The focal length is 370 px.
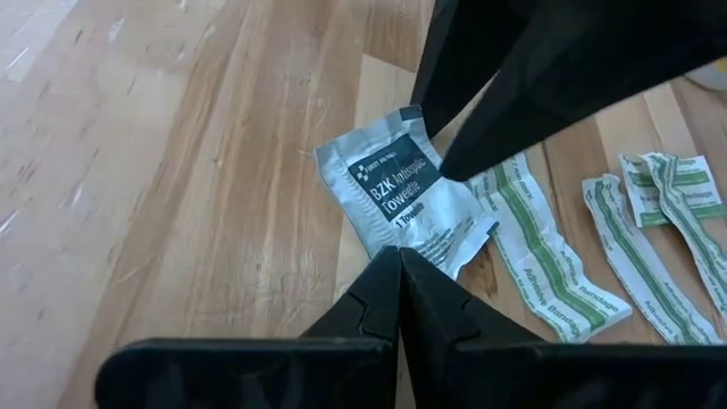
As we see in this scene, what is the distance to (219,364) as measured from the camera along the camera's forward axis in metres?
0.034

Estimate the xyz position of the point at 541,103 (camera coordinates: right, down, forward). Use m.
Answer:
(0.043, -0.025, 0.089)

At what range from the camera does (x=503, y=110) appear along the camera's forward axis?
92 mm

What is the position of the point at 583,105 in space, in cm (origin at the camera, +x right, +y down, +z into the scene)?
(5.2, -2.5, 8.7)

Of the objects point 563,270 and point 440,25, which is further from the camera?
point 563,270

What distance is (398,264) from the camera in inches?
3.68

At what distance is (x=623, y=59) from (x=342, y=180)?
8.0 centimetres

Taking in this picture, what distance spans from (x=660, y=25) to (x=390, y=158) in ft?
0.251

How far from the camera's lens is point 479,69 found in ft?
0.385

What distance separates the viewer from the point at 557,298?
0.138 meters

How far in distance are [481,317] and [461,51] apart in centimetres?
8.2

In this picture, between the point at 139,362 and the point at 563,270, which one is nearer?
the point at 139,362

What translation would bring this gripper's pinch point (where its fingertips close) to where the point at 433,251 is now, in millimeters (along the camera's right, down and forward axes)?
(12, -5, 10)

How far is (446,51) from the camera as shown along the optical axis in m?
0.111

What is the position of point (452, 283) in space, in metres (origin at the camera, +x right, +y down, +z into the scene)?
(0.019, 0.017, 0.081)

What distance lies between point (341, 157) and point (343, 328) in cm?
7.2

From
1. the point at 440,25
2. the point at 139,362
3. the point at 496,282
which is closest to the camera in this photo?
the point at 139,362

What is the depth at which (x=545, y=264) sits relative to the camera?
5.55 inches

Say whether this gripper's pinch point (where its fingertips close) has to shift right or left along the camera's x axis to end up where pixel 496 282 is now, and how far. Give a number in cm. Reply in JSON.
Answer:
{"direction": "right", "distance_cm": 3.8}

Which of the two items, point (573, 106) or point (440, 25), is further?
point (440, 25)

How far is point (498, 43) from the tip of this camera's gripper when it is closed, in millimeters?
76

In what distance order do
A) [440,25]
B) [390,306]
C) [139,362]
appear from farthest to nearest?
1. [440,25]
2. [390,306]
3. [139,362]

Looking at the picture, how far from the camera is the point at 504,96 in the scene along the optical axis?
0.302ft

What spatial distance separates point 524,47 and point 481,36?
0.024 meters

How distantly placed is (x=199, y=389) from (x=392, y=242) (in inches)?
3.38

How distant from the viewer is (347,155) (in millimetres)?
124

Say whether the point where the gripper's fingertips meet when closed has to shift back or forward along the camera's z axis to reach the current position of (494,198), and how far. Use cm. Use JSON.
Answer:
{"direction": "forward", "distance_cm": 3.4}
